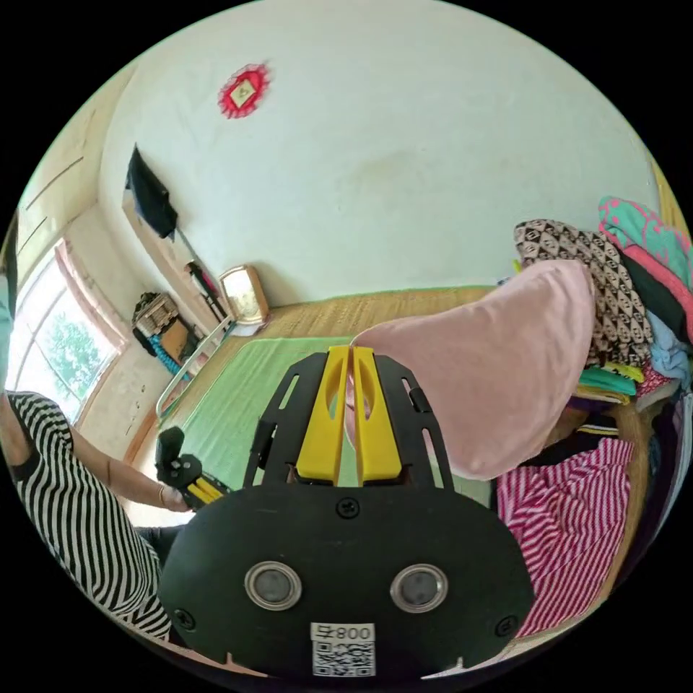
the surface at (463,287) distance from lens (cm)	61
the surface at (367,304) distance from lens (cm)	74
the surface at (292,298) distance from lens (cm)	101
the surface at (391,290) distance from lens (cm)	75
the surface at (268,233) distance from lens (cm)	74
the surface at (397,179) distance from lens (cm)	44
